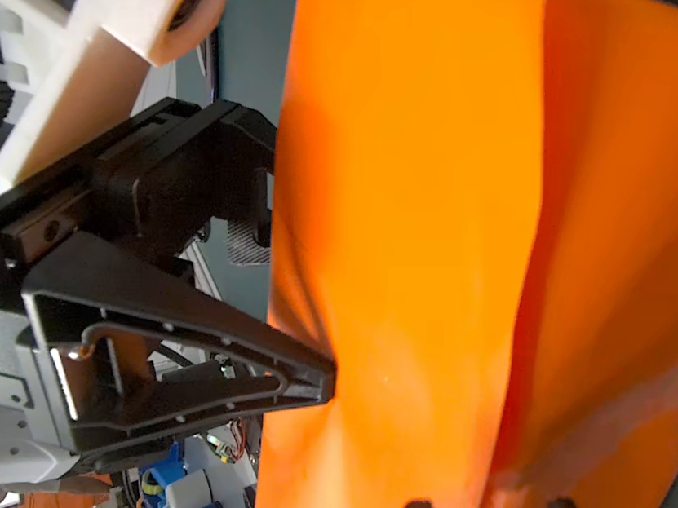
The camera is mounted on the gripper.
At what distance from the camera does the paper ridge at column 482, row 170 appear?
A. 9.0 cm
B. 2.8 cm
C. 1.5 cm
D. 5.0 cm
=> A. 9.0 cm
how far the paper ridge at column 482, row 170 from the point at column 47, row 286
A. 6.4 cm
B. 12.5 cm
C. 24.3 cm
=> B. 12.5 cm
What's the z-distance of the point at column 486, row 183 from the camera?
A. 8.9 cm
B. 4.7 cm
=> A. 8.9 cm
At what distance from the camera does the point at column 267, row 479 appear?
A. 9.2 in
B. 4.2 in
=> A. 9.2 in
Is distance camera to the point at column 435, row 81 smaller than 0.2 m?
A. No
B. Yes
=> B. Yes
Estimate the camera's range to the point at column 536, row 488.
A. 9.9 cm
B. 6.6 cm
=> A. 9.9 cm
